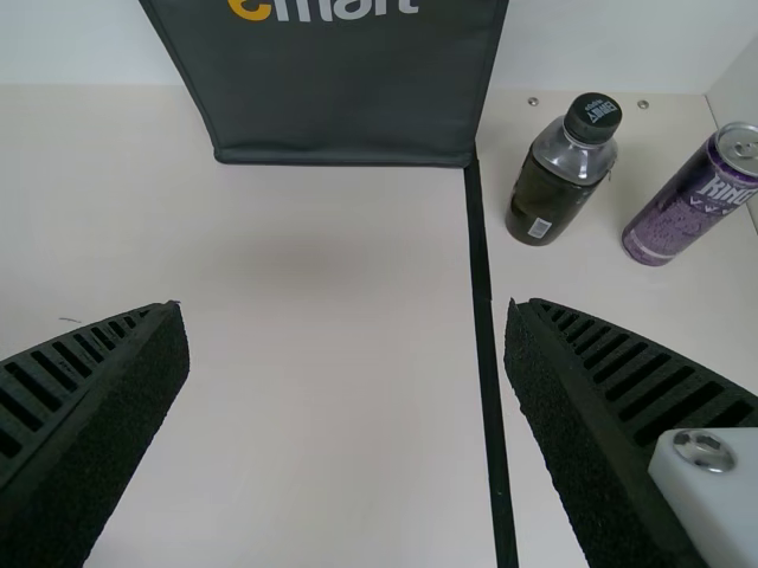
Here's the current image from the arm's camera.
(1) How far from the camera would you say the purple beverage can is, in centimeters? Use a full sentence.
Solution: Relative to the camera, the purple beverage can sits at a depth of 36.7 centimeters.
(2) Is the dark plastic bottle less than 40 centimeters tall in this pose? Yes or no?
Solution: yes
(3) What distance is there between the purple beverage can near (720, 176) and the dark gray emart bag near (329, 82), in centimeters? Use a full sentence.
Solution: The vector from the purple beverage can near (720, 176) to the dark gray emart bag near (329, 82) has a length of 34.6 centimeters.
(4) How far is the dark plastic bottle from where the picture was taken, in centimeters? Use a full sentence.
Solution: Along the camera's viewing axis, the dark plastic bottle is 39.0 centimeters out.
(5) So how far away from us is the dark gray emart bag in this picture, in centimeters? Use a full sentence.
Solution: By my estimate, the dark gray emart bag is 44.3 centimeters from the camera.
